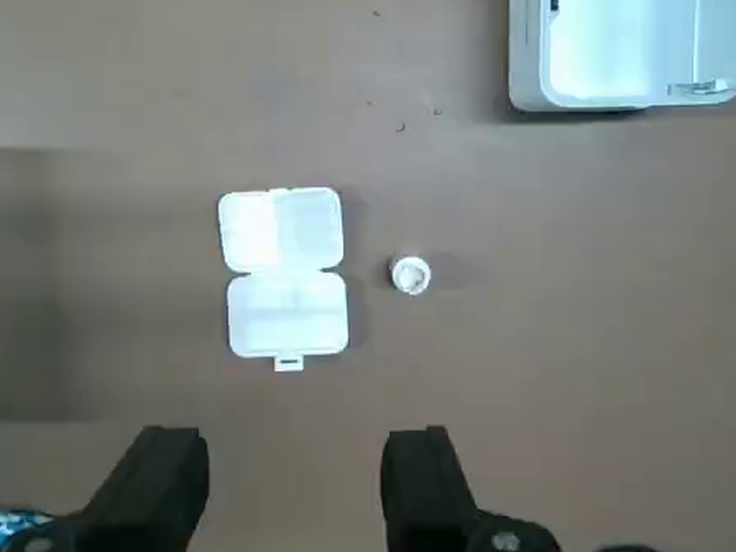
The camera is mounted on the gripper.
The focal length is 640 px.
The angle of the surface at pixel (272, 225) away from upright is 80°.
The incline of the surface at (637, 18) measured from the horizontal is 4°.
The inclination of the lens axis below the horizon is 78°.
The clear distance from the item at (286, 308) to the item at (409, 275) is 0.043 m.
